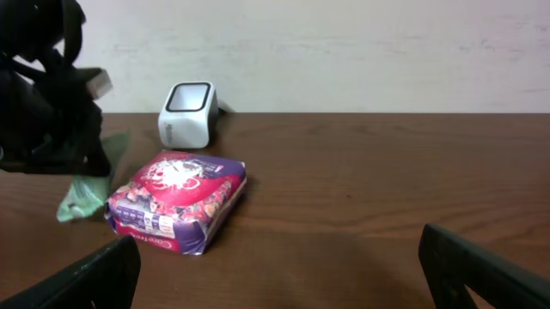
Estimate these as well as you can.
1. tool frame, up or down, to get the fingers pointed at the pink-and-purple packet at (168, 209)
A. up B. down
B.
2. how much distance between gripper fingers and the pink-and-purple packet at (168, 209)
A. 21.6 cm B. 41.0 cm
A.
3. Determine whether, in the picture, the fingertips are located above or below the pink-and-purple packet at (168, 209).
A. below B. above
A.
